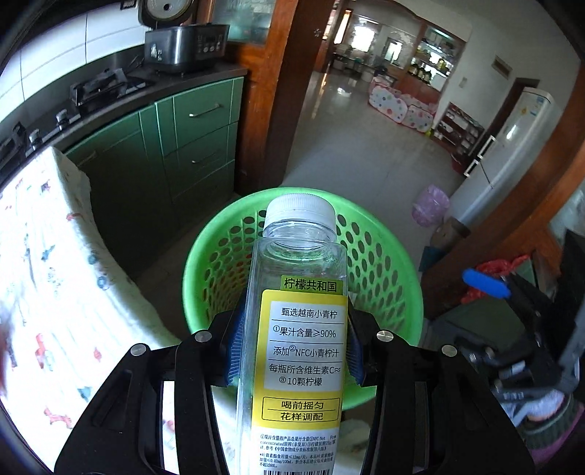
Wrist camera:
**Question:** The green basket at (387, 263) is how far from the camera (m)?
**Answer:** I'd estimate 0.294 m.

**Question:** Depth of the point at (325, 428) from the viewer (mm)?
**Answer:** Roughly 65 mm from the viewpoint.

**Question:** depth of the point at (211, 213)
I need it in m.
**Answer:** It's roughly 1.125 m from the lens.

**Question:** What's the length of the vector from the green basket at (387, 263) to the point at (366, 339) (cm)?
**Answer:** Approximately 23.7 cm.

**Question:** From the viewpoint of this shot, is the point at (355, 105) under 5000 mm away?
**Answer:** Yes.

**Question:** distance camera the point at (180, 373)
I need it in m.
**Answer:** Approximately 0.056 m.

